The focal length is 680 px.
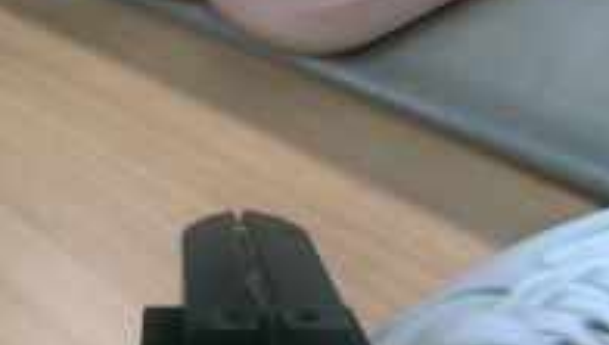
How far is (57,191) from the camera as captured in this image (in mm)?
278

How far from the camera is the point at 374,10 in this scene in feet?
1.072

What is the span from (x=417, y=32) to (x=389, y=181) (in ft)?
0.336

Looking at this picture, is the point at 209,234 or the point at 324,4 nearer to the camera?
the point at 209,234

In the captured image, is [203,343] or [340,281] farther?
[340,281]

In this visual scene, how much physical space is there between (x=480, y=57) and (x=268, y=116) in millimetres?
106

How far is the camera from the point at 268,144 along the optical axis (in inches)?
11.90

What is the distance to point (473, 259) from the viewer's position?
0.859ft

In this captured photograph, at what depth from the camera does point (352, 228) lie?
270 mm

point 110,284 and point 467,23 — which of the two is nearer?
point 110,284

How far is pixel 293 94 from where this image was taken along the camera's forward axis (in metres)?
0.326

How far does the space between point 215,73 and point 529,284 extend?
0.205 m

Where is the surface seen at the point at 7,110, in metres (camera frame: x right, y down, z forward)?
(-0.144, -0.031, 0.314)

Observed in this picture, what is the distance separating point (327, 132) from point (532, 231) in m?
0.093

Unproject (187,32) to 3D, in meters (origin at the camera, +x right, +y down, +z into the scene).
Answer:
(-0.062, -0.074, 0.360)

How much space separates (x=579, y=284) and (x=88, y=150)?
0.681 feet

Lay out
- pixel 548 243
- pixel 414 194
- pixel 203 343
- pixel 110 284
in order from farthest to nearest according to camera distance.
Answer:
pixel 414 194 > pixel 110 284 > pixel 548 243 > pixel 203 343

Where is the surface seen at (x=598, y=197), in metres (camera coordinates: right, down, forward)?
(0.111, 0.011, 0.285)

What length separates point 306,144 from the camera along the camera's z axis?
0.303m

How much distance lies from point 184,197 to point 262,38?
0.299 feet

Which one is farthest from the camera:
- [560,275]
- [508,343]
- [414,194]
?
[414,194]

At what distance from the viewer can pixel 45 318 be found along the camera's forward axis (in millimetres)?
233

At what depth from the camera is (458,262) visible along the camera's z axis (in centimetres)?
26.1
